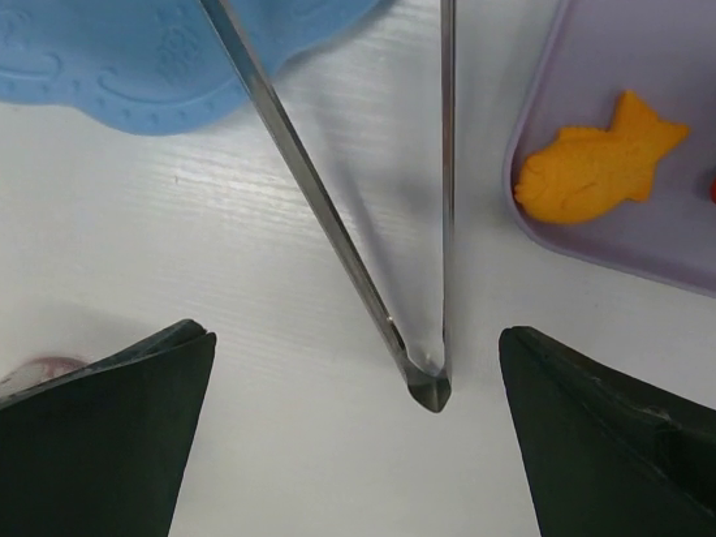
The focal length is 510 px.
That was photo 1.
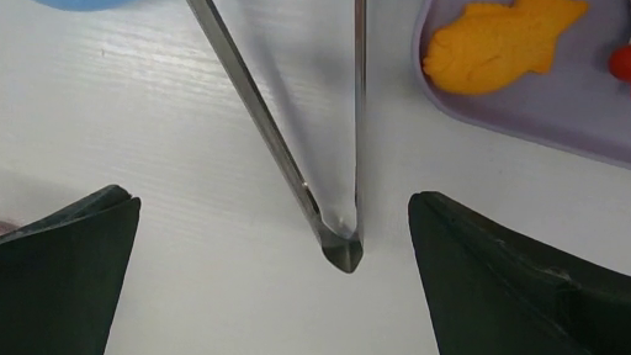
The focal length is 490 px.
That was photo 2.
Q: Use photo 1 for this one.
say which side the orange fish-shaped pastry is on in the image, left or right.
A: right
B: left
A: A
